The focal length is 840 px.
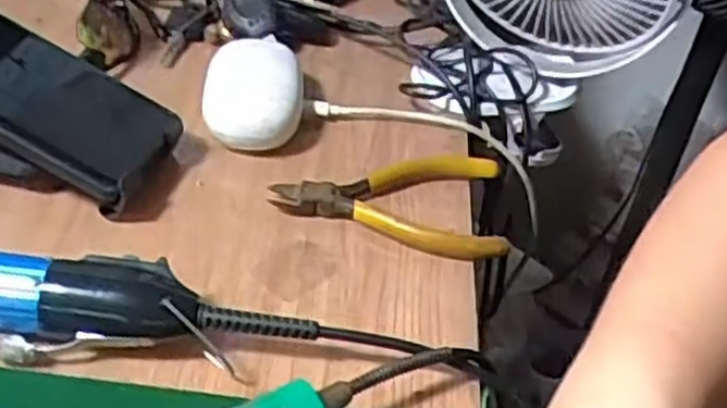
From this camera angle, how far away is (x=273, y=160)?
0.470m

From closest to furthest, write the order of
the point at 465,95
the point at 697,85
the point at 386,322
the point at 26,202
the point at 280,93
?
the point at 386,322, the point at 26,202, the point at 280,93, the point at 465,95, the point at 697,85

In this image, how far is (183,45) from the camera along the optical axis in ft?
1.854

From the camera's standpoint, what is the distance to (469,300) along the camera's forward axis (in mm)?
400

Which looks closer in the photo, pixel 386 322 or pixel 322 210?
pixel 386 322

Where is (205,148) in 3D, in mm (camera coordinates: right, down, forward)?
(-88, -31, 471)

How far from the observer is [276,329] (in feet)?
1.122

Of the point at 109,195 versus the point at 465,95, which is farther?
the point at 465,95

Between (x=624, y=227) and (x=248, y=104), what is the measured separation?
3.120 ft

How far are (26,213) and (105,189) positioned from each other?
4.4cm

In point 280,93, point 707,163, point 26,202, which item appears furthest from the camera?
point 280,93

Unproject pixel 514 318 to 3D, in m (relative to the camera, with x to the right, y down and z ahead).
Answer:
(0.187, 0.142, 1.047)

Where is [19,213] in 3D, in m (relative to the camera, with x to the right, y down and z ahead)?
(-0.167, 0.005, 0.411)

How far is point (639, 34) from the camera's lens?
0.519 m

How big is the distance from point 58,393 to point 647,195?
3.354ft

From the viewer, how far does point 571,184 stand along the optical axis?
1.472 metres

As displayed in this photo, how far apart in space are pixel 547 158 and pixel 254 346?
283 mm

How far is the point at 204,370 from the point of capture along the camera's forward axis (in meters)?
0.346

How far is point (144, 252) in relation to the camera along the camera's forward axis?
403mm

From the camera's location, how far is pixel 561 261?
1.562 meters

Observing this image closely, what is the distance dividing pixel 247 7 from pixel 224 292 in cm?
23.7

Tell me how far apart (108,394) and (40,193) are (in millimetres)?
140

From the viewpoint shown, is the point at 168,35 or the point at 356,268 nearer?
the point at 356,268
